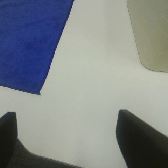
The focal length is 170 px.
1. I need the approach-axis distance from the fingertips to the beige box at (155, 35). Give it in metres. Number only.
0.26
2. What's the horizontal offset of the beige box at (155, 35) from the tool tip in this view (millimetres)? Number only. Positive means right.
185
